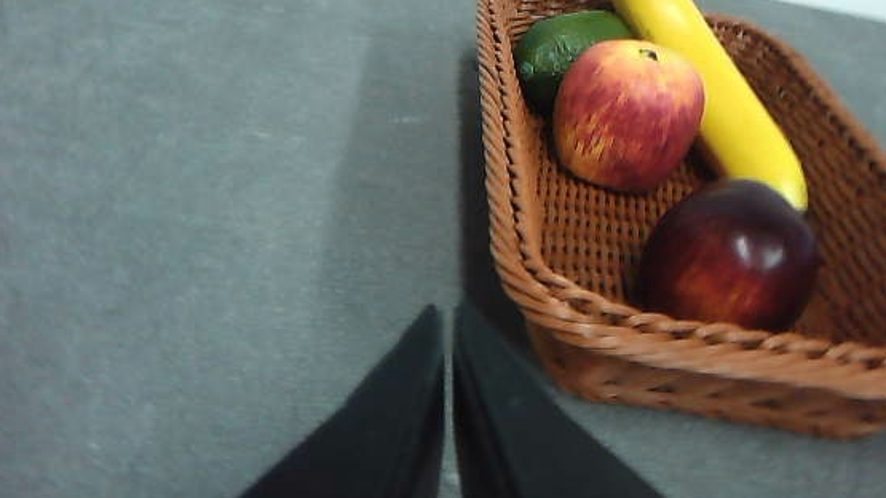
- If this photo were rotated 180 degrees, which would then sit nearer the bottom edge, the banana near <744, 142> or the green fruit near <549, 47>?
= the green fruit
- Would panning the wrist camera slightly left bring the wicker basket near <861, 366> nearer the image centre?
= no
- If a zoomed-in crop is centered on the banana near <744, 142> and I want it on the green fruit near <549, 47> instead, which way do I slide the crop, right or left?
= left
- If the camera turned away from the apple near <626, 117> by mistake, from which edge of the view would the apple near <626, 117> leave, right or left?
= right
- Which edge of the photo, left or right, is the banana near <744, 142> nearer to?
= right
